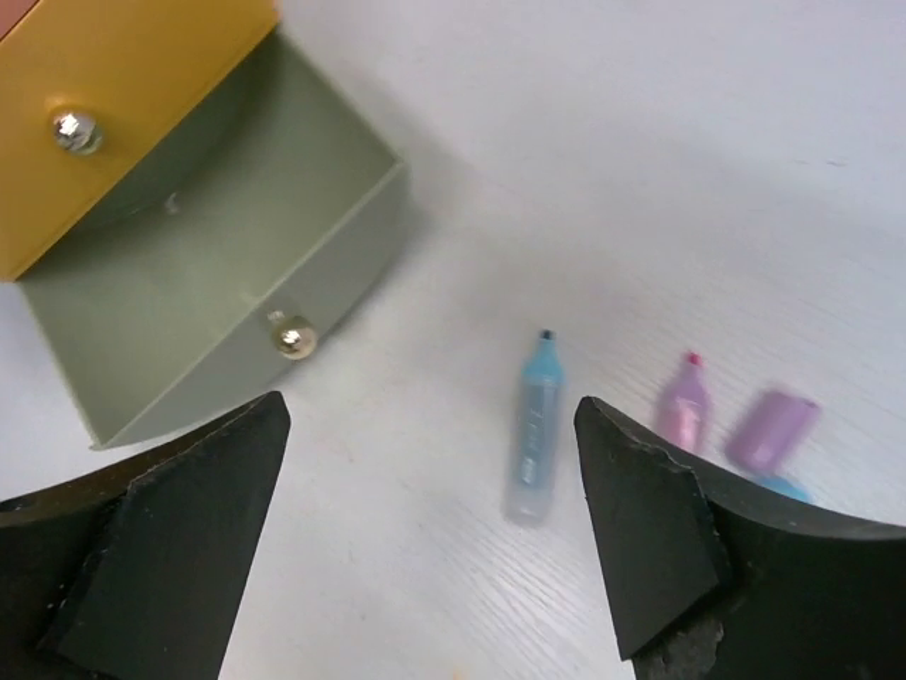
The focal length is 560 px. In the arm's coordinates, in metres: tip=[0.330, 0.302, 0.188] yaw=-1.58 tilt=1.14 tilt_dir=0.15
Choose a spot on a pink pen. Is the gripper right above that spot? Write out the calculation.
Pink pen: at (683, 401)
Where the gripper would land: (532, 442)
Gap right in the image ≈ 0.077 m
Gap up in the image ≈ 0.020 m
Image right, in the arm's axes = (cos(yaw), sin(yaw)) = (cos(-1.58), sin(-1.58)) = (-0.009, -1.000)
Image up, in the arm's axes = (-sin(yaw), cos(yaw)) = (1.000, -0.009)
Move = gap right · image right + gap up · image up = 0.077 · (-0.009, -1.000) + 0.020 · (1.000, -0.009) = (0.019, -0.077) m
Goal = tip + move = (0.330, 0.302) + (0.019, -0.077) = (0.349, 0.225) m
Distance to move = √(0.019² + (-0.077)²) = 0.079 m
Lined up (within 0.02 m)? 0.079 ≥ 0.02, so no
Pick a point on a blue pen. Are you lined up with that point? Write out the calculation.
Blue pen: at (534, 425)
Where the gripper would land: (532, 442)
Gap right in the image ≈ 0.001 m
Gap up in the image ≈ 0.009 m
Image right, in the arm's axes = (cos(yaw), sin(yaw)) = (cos(-1.58), sin(-1.58)) = (-0.009, -1.000)
Image up, in the arm's axes = (-sin(yaw), cos(yaw)) = (1.000, -0.009)
Move = gap right · image right + gap up · image up = 0.001 · (-0.009, -1.000) + 0.009 · (1.000, -0.009) = (0.009, -0.001) m
Goal = tip + move = (0.330, 0.302) + (0.009, -0.001) = (0.339, 0.301) m
Distance to move = √(0.009² + (-0.001)²) = 0.009 m
Lined up (within 0.02 m)? 0.009 < 0.02, so yes
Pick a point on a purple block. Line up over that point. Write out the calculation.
Purple block: at (772, 429)
Where the gripper would land: (532, 442)
Gap right in the image ≈ 0.114 m
Gap up in the image ≈ 0.004 m
Image right, in the arm's axes = (cos(yaw), sin(yaw)) = (cos(-1.58), sin(-1.58)) = (-0.009, -1.000)
Image up, in the arm's axes = (-sin(yaw), cos(yaw)) = (1.000, -0.009)
Move = gap right · image right + gap up · image up = 0.114 · (-0.009, -1.000) + 0.004 · (1.000, -0.009) = (0.003, -0.114) m
Goal = tip + move = (0.330, 0.302) + (0.003, -0.114) = (0.333, 0.188) m
Distance to move = √(0.003² + (-0.114)²) = 0.114 m
Lined up already (within 0.02 m)? 0.114 ≥ 0.02, so no
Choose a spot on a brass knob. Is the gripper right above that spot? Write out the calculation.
Brass knob: at (293, 339)
Where the gripper would land: (532, 442)
Gap right in the image ≈ -0.117 m
Gap up in the image ≈ 0.052 m
Image right, in the arm's axes = (cos(yaw), sin(yaw)) = (cos(-1.58), sin(-1.58)) = (-0.009, -1.000)
Image up, in the arm's axes = (-sin(yaw), cos(yaw)) = (1.000, -0.009)
Move = gap right · image right + gap up · image up = -0.117 · (-0.009, -1.000) + 0.052 · (1.000, -0.009) = (0.053, 0.117) m
Goal = tip + move = (0.330, 0.302) + (0.053, 0.117) = (0.383, 0.419) m
Distance to move = √(0.053² + 0.117²) = 0.128 m
Lined up (within 0.02 m)? 0.128 ≥ 0.02, so no
